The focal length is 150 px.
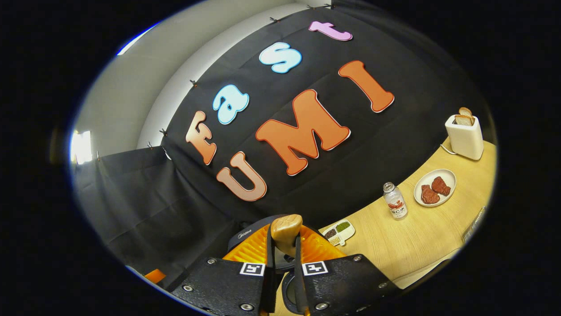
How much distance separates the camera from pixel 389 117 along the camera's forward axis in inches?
19.82

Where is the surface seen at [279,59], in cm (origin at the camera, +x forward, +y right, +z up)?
(58.2, -0.6, 58.8)

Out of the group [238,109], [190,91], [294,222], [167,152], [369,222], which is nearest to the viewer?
[294,222]

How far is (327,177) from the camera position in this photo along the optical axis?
2.164ft

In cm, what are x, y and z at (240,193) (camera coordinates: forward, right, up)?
(87.2, -26.1, -26.1)

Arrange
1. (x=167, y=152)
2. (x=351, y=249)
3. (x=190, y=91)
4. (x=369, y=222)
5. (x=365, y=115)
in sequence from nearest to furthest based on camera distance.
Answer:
(x=351, y=249), (x=369, y=222), (x=365, y=115), (x=190, y=91), (x=167, y=152)

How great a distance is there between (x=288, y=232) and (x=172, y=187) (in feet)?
3.496

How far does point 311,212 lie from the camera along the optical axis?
739mm

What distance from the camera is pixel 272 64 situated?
601 mm

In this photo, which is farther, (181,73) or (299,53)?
(181,73)

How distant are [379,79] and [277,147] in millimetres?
659

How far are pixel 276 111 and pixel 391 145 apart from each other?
0.594 meters

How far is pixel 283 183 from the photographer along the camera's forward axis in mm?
741

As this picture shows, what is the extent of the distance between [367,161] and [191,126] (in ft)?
3.616

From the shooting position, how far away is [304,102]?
0.604 m

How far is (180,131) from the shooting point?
2.938ft

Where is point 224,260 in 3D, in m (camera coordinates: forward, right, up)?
(0.064, -0.036, -0.074)

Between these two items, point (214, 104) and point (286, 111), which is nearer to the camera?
point (286, 111)

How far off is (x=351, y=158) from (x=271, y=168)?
0.400 meters

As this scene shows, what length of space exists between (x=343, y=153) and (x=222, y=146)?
2.171 feet

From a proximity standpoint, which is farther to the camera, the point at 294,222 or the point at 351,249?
the point at 351,249

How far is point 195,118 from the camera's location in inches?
32.39

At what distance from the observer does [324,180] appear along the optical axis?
0.669 m
